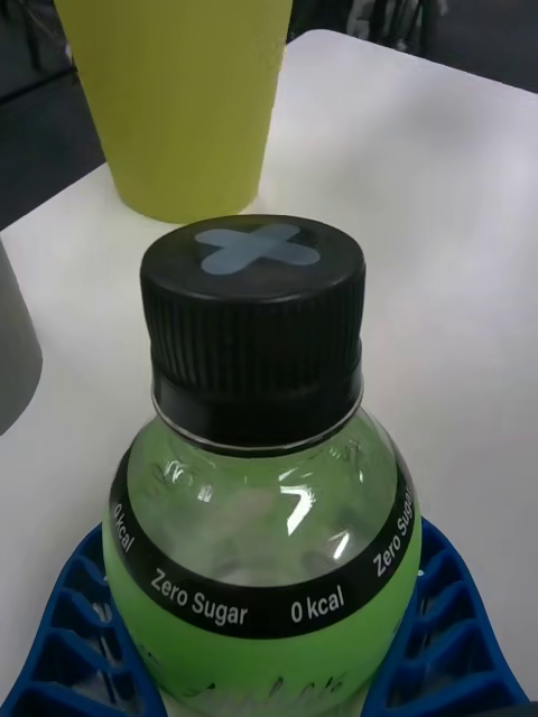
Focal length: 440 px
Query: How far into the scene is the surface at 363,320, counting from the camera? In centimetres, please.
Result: 39.0cm
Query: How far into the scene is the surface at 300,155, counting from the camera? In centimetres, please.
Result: 54.3cm
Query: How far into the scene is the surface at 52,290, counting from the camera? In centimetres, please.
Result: 38.1cm
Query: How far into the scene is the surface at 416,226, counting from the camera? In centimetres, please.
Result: 47.9cm
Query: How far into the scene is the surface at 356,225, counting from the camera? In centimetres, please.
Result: 47.1cm
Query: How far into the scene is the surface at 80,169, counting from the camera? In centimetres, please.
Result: 167.7cm
